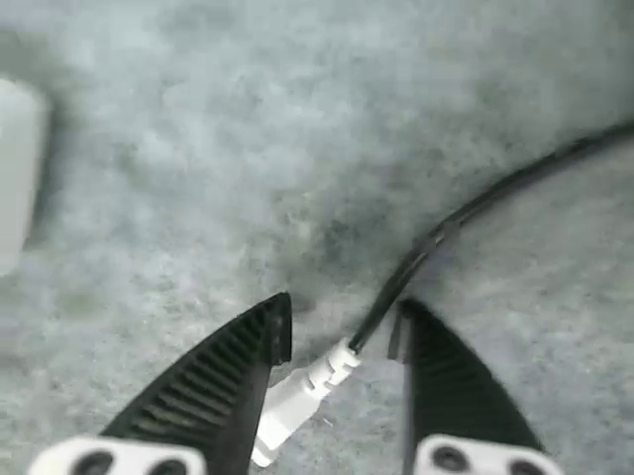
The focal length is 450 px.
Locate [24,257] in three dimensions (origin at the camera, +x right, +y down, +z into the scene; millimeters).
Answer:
(-79, 7, 124)

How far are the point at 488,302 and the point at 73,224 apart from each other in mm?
114

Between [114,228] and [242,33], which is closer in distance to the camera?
[242,33]

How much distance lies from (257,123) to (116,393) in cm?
10.2

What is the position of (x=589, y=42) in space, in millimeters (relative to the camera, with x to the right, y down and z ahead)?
(59, -40, 95)

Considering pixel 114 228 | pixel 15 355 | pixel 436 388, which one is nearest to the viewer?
pixel 436 388

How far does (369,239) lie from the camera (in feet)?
0.387

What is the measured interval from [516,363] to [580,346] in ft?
0.060

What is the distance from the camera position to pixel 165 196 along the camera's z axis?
114 millimetres

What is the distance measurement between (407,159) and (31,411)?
0.147m

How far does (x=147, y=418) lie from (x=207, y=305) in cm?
4.8

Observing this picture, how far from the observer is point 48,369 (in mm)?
142

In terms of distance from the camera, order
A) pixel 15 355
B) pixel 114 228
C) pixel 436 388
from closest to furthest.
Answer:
pixel 436 388 → pixel 114 228 → pixel 15 355

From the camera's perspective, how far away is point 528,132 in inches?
4.09

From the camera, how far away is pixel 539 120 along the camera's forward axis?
103 mm

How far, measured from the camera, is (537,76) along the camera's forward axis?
9.9 centimetres

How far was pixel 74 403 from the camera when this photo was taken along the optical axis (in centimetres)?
14.9

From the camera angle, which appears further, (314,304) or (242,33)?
(314,304)

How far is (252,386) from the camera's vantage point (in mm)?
97

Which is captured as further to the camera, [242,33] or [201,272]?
[201,272]

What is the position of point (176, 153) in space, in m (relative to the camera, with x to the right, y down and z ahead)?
(-0.033, -0.019, 0.109)

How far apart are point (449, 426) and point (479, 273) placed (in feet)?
0.167

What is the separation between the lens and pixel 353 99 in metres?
0.102
